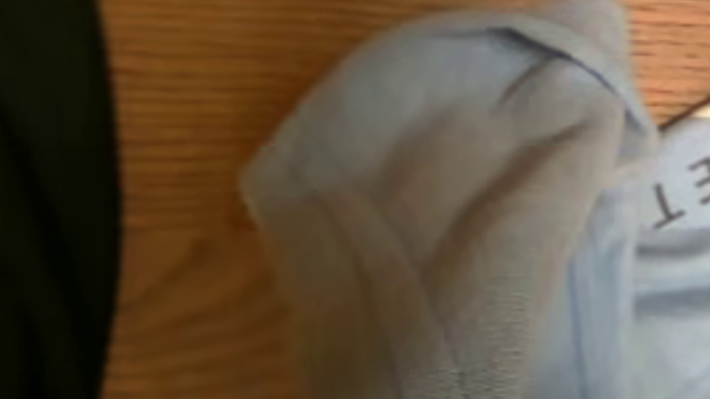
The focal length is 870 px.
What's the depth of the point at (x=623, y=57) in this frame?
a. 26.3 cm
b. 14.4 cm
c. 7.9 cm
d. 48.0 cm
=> a
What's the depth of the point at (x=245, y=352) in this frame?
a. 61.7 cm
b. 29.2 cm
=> b
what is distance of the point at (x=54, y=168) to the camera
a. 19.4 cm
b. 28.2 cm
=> b
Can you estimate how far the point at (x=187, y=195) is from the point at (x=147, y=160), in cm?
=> 1.6 cm
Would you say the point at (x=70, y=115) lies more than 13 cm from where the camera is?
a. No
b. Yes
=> b
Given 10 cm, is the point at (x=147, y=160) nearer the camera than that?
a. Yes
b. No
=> b
